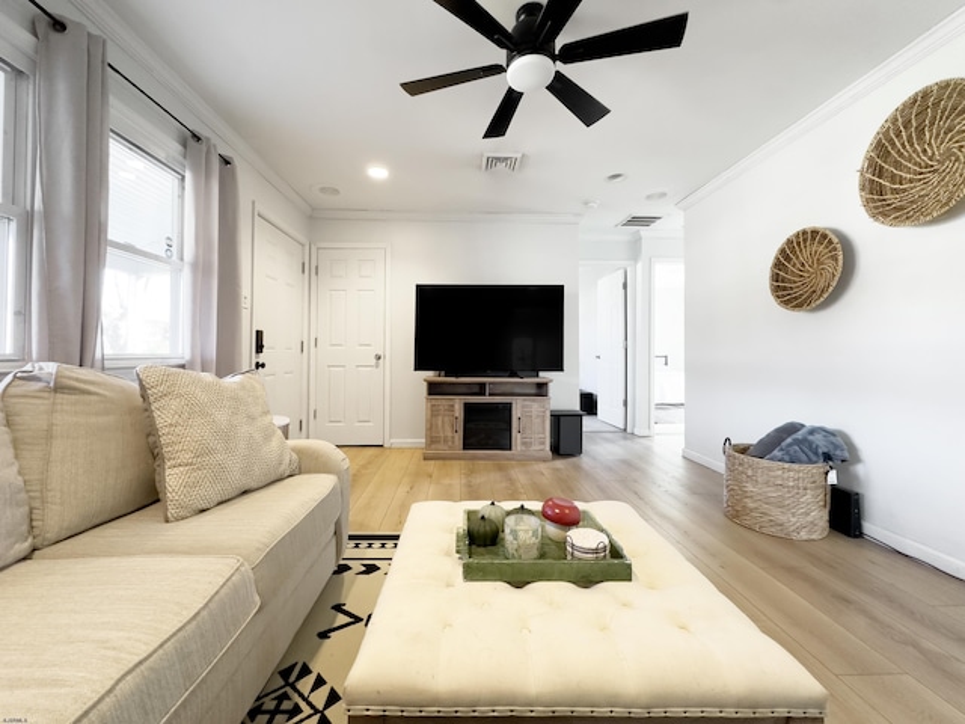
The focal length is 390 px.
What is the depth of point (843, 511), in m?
2.041
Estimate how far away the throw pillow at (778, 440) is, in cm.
227.1
